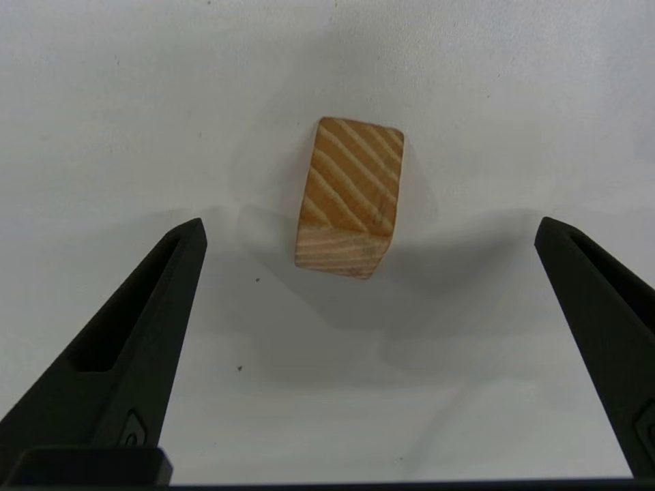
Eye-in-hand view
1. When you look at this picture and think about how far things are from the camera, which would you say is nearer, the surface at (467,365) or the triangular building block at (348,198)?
Pretty sure it's the triangular building block at (348,198).
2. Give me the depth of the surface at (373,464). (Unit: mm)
The surface at (373,464) sits about 175 mm away.
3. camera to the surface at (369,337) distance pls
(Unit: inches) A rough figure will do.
Estimated at 6 in.
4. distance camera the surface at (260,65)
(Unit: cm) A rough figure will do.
That's 12 cm.
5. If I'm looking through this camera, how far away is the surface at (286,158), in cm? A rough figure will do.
Depth: 13 cm.
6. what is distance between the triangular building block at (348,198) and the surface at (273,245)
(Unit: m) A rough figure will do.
The distance is about 0.04 m.
